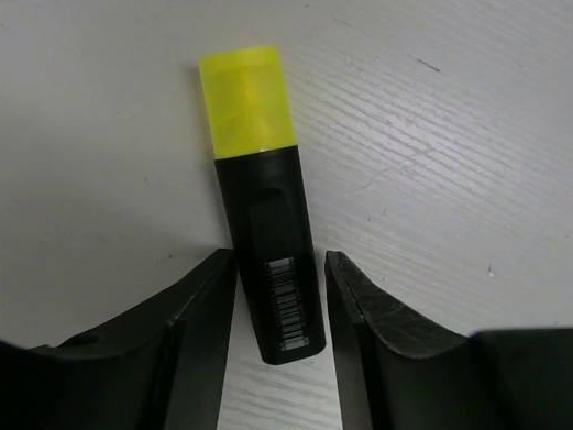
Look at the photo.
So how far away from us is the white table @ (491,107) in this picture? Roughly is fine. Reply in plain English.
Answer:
Roughly 16 cm.
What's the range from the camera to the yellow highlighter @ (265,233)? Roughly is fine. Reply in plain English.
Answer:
The yellow highlighter @ (265,233) sits about 14 cm away.
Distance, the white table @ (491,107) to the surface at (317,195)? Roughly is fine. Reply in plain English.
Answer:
About 7 cm.
